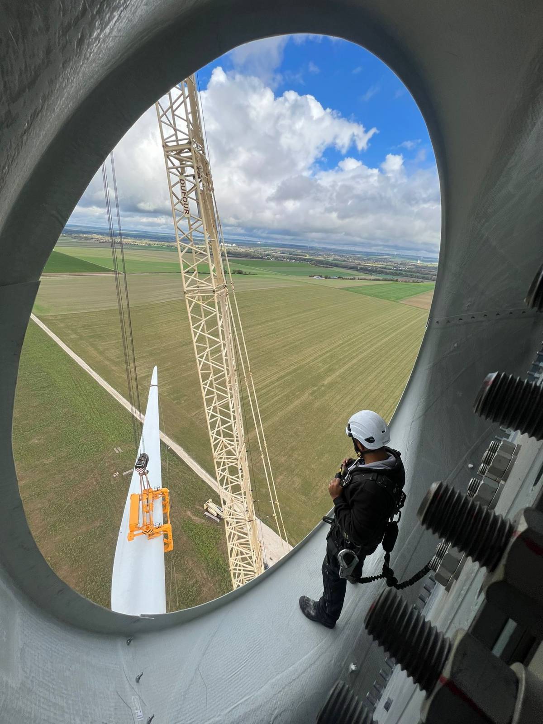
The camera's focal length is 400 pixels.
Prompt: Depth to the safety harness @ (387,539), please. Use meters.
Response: 2.994m

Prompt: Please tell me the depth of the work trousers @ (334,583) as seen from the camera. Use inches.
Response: 120.8in

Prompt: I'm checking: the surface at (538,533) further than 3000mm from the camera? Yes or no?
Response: no

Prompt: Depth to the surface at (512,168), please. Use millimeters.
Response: 2896mm

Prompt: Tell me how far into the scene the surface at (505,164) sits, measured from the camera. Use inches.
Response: 115.1in

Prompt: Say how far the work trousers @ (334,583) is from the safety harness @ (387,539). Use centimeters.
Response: 54.3cm

